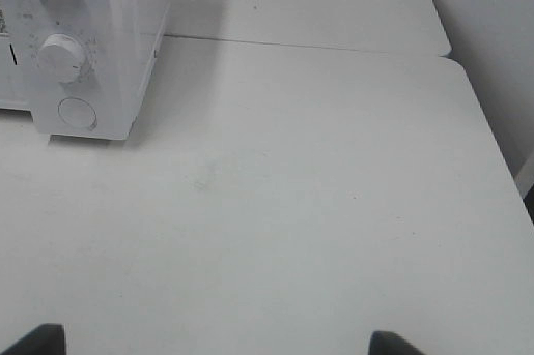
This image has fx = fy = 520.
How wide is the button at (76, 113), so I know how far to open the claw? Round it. Around 4 cm.
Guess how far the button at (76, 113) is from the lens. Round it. Around 50 cm.
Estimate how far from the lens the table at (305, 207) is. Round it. Around 48 cm.
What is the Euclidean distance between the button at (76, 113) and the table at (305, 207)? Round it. Around 24 cm.
